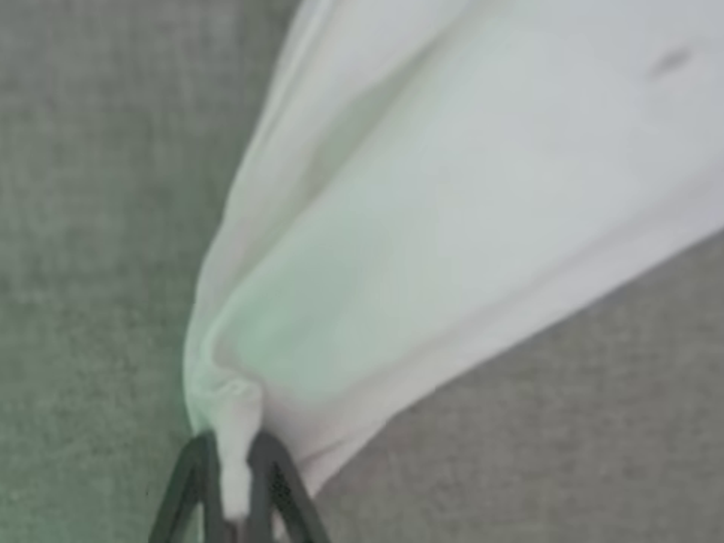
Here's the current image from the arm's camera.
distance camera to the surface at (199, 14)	84 mm.
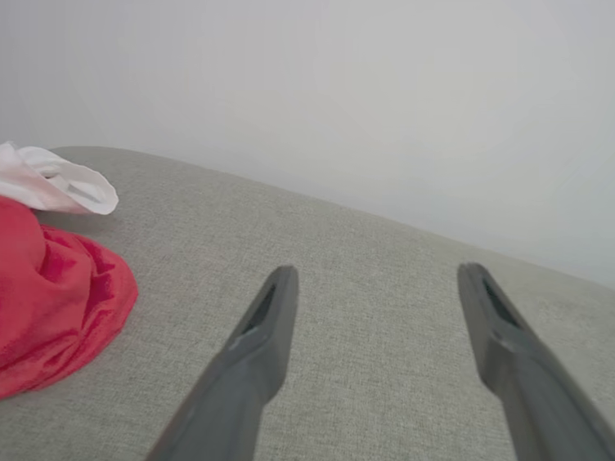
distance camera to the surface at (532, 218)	577 mm.
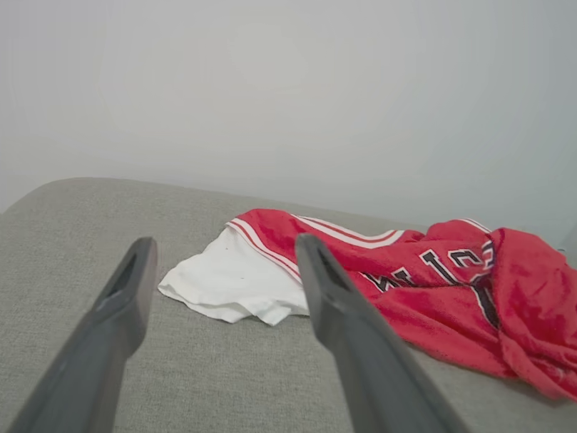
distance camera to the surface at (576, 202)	777 mm.
